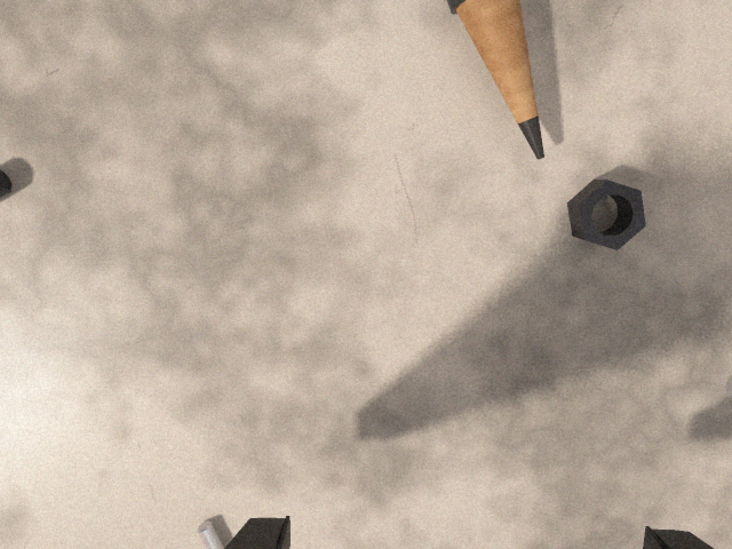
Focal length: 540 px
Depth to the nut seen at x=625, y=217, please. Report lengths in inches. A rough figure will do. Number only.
5
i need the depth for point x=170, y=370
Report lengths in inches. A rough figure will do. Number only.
5
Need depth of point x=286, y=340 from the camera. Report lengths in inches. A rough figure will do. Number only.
5
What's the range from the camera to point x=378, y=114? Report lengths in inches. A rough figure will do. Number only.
4
